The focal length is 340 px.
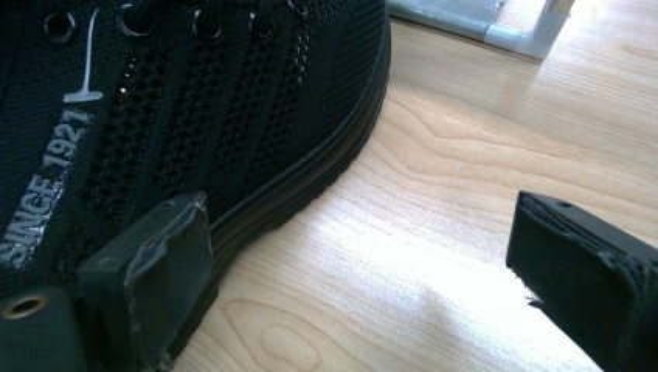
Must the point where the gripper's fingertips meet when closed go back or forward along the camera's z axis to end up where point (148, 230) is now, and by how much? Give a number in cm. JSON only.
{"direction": "back", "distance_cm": 4.2}

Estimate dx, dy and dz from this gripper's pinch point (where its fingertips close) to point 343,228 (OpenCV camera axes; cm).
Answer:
(-0.2, 1.1, 3.9)

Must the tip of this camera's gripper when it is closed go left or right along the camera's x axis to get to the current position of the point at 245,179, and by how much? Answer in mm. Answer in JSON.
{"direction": "left", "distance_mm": 38}

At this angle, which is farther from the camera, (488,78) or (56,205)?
(488,78)

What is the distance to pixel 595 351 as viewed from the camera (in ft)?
0.225

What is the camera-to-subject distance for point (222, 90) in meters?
0.107

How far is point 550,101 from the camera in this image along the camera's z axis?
17.7 cm

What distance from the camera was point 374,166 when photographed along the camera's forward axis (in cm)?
16.6

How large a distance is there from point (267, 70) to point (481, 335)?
0.415ft

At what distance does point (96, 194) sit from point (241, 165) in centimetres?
4.3

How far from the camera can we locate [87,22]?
0.086 m

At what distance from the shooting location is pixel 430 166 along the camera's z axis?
164 mm

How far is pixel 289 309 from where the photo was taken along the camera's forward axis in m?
0.137

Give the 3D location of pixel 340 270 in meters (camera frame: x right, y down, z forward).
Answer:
(0.006, 0.036, 0.143)

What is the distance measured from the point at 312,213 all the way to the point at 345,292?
0.126 feet

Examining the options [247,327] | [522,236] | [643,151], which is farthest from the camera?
[643,151]

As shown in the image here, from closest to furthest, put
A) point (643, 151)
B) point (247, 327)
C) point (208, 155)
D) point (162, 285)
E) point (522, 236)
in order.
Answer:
point (162, 285) → point (522, 236) → point (208, 155) → point (247, 327) → point (643, 151)

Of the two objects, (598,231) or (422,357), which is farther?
(422,357)

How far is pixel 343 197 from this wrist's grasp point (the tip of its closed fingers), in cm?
4.7

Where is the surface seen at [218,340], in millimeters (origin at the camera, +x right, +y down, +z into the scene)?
(-43, 61, 133)

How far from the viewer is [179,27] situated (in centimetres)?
9.5

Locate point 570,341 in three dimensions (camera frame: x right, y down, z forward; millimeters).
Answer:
(91, 58, 125)

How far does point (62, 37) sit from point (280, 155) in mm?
70

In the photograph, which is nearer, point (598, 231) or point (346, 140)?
point (598, 231)

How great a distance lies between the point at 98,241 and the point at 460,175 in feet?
0.473

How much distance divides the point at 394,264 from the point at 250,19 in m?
0.108

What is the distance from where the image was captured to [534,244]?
0.270 ft
